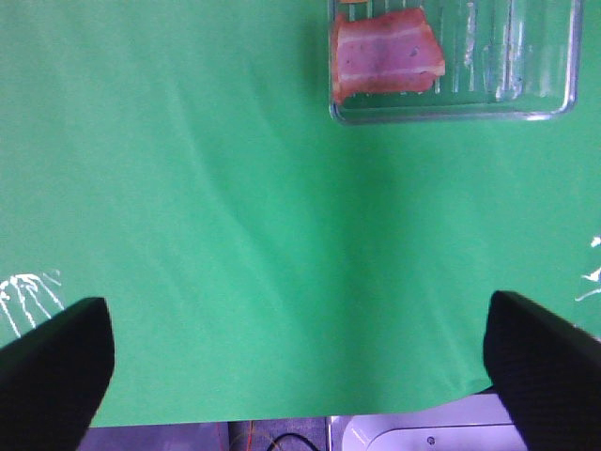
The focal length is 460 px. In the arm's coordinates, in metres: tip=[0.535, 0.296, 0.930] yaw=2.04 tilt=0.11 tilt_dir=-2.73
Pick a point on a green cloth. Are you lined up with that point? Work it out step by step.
Green cloth: at (293, 263)
Where the gripper would land: (291, 179)
Offset right in the image ≈ 0.003 m
Offset up in the image ≈ -0.059 m
Image right, in the arm's axes = (cos(yaw), sin(yaw)) = (cos(2.04), sin(2.04)) = (-0.452, 0.892)
Image up, in the arm's axes = (-sin(yaw), cos(yaw)) = (-0.892, -0.452)
Move = offset right × image right + offset up × image up = 0.003 × (-0.452, 0.892) + (-0.059) × (-0.892, -0.452) = (0.051, 0.029) m
New position = tip + move = (0.535, 0.296) + (0.051, 0.029) = (0.586, 0.325) m
Length of the move = √(0.051² + 0.029²) = 0.059 m
Lined up (within 0.02 m)? 0.059 ≥ 0.02, so no
